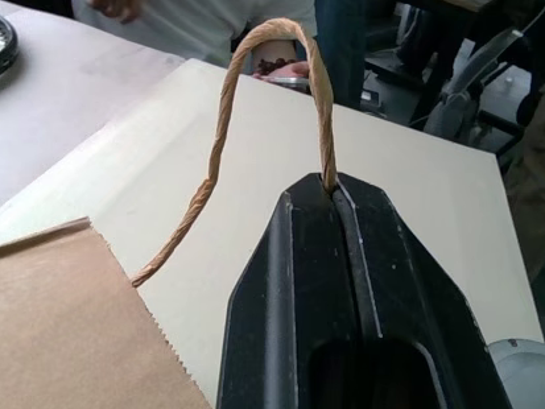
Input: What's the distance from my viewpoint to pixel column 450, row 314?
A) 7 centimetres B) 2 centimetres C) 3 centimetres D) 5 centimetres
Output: A)
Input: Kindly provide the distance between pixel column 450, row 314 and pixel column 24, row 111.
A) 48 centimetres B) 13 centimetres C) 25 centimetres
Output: A)
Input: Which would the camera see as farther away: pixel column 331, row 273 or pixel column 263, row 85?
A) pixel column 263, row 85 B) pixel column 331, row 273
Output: A)
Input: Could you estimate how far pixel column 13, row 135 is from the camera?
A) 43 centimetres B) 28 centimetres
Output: A)
